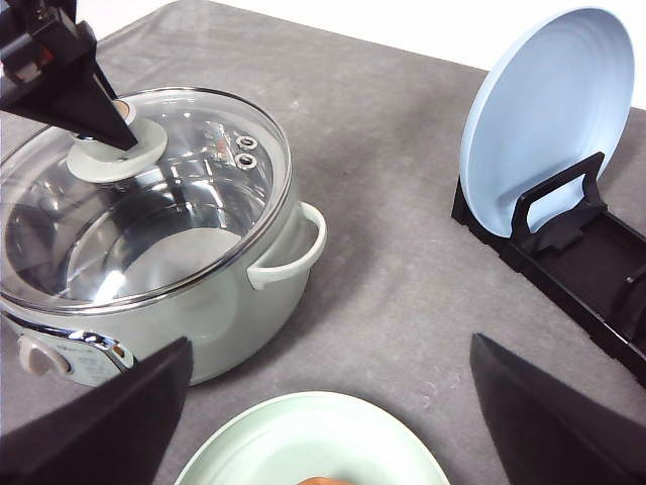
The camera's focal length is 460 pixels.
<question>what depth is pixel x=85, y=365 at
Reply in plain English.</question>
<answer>Pixel x=85, y=365 sits 31.3cm from the camera.</answer>
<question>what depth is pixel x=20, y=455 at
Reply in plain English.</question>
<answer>Pixel x=20, y=455 sits 7.0cm from the camera.</answer>
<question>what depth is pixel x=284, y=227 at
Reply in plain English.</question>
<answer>Pixel x=284, y=227 sits 33.5cm from the camera.</answer>
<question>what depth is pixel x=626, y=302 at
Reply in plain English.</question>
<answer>Pixel x=626, y=302 sits 36.4cm from the camera.</answer>
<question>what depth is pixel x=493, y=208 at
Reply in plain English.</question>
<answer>Pixel x=493, y=208 sits 42.8cm from the camera.</answer>
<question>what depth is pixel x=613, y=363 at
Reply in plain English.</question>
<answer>Pixel x=613, y=363 sits 37.4cm from the camera.</answer>
